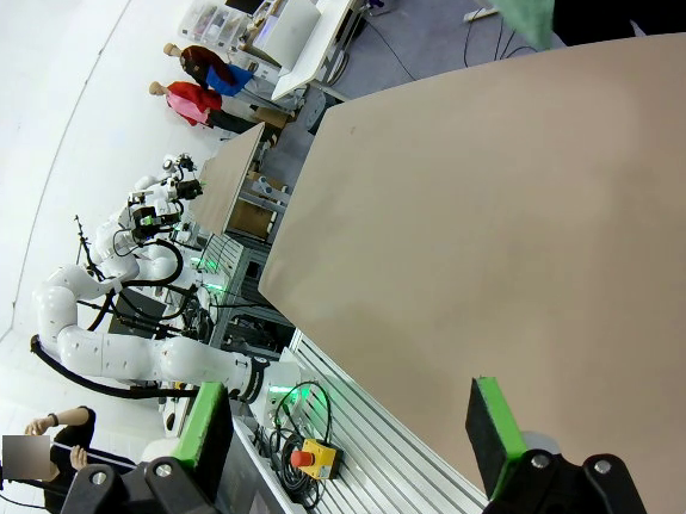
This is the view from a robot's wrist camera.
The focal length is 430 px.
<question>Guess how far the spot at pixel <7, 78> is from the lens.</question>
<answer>~3.90 m</answer>
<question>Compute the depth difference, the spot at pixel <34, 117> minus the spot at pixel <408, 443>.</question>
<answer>~3.46 m</answer>
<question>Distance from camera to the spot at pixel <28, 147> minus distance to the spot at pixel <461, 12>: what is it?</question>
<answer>~1.78 m</answer>
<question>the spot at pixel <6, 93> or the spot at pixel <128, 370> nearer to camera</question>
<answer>the spot at pixel <128, 370></answer>
